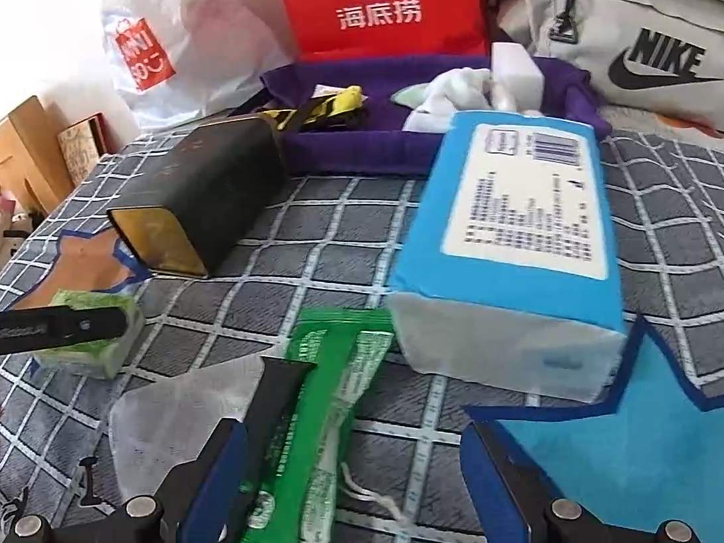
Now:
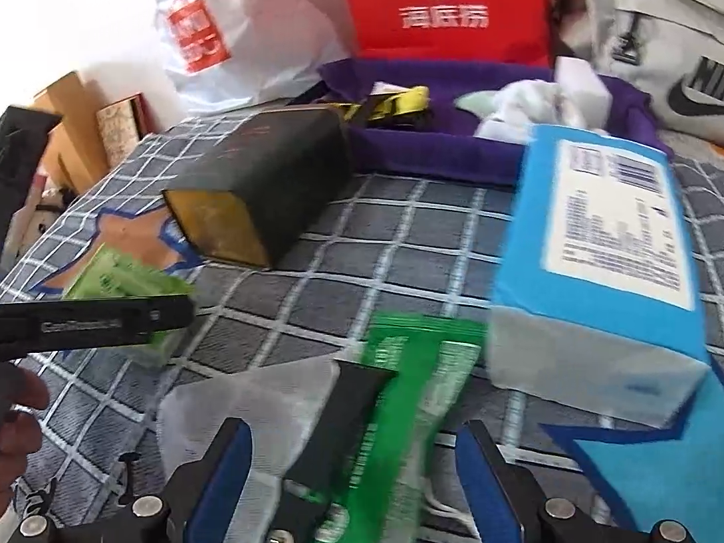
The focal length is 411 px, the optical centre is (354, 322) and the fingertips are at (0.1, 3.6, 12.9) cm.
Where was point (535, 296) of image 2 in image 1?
[433, 279]
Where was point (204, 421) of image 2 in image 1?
[150, 422]
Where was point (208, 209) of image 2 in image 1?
[153, 225]
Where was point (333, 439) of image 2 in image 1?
[261, 431]
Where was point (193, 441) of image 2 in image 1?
[142, 442]
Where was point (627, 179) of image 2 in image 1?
[545, 155]
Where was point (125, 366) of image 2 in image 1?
[83, 379]
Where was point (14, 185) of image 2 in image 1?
out of view
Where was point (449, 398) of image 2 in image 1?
[363, 385]
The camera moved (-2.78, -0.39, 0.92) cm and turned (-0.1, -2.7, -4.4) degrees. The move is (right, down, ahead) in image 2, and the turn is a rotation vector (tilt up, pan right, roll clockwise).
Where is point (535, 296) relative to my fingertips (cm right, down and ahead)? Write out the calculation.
Match in image 1: (433, 279)
Lens distortion: too large to triangulate
Depth by eye ≈ 13.4 cm
Right of the camera ≈ 6.4 cm
Down from the camera ≈ -0.9 cm
From the fingertips = (right, down, depth) - fingertips = (6.4, -0.9, 13.4) - (0.1, 3.6, 12.9) = (6.3, -4.5, 0.5) cm
Is that point where the fingertips would close? no
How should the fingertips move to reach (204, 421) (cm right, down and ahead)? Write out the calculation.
Match in image 1: (150, 422)
Lens distortion: too large to triangulate
Depth by eye ≈ 18.3 cm
Right of the camera ≈ -7.2 cm
Down from the camera ≈ 4.7 cm
From the fingertips = (right, down, depth) - fingertips = (-7.2, 4.7, 18.3) - (0.1, 3.6, 12.9) = (-7.3, 1.1, 5.4) cm
Is that point where the fingertips would close? no
